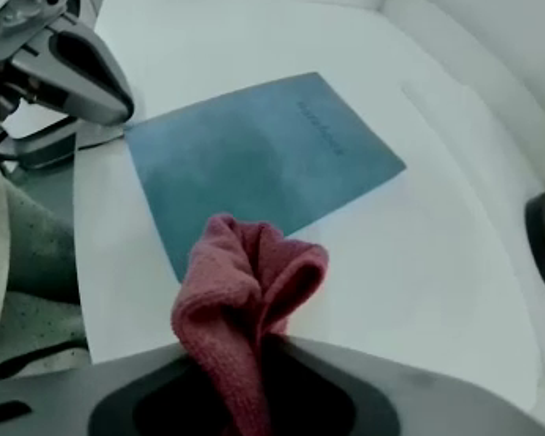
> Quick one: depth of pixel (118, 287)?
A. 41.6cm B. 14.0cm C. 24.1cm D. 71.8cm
B
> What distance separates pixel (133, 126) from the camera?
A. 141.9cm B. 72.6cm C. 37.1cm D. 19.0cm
D
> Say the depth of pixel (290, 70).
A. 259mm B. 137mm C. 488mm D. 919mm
A
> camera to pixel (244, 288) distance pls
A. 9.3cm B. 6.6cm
A
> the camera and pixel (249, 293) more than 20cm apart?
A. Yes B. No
B
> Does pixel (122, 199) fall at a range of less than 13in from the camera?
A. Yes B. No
A
